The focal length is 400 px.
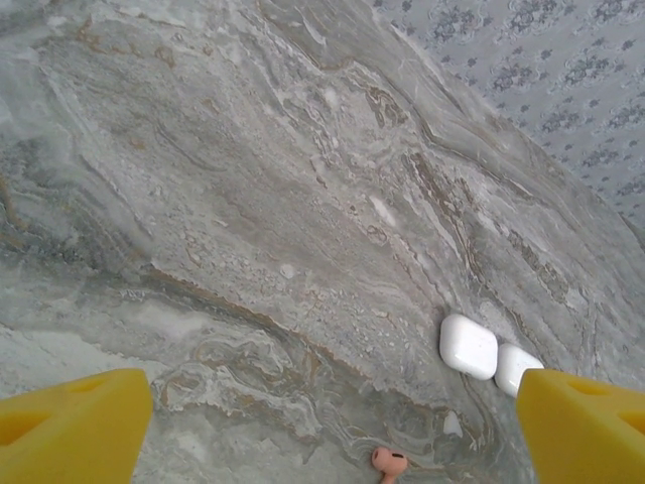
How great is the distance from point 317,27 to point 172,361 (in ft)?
1.055

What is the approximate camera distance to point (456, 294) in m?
0.360

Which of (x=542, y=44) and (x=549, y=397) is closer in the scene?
(x=549, y=397)

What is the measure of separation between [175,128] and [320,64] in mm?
165

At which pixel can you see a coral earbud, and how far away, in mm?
(389, 462), 252 mm

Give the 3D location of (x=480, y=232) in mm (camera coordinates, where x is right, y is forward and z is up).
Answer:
(161, 417, 11)

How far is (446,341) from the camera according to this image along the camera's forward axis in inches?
12.46

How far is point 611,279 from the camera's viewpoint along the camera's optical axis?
57.6 cm

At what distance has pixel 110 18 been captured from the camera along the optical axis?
25.3 cm

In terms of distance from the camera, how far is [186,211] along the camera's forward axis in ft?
0.787

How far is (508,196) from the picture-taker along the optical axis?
47.8 cm

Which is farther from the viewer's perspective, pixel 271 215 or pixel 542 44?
pixel 542 44

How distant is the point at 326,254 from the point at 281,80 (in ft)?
0.492

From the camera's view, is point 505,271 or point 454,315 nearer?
point 454,315

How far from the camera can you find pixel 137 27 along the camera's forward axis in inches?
10.30

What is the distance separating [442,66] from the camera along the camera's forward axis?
1.619ft

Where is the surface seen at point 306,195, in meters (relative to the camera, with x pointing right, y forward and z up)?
(-0.015, 0.298, 0.036)

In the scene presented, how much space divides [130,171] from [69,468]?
197 millimetres
